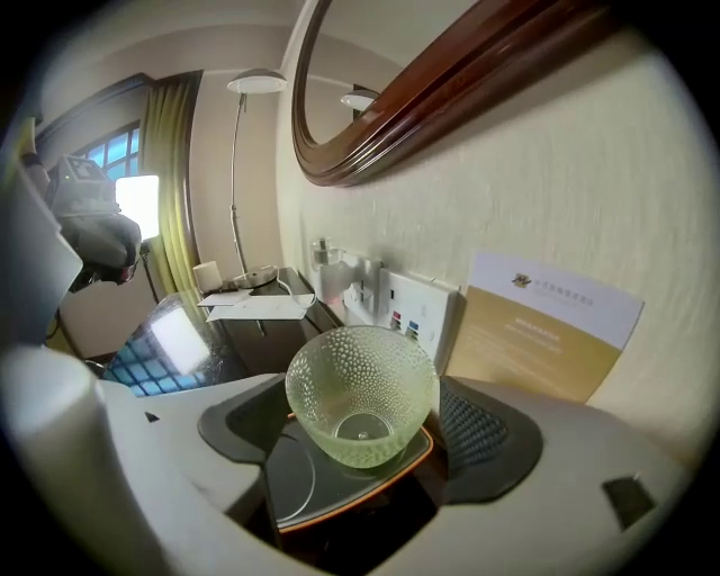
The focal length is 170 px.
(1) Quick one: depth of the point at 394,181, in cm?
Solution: approximately 14.6 centimeters
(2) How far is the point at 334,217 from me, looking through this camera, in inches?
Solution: approximately 11.0 inches
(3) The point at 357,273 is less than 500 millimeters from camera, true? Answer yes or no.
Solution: yes
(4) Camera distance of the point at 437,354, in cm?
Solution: approximately 13.7 centimeters
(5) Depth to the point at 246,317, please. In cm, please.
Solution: approximately 33.9 centimeters
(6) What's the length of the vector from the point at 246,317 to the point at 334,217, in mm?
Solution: approximately 292 millimeters
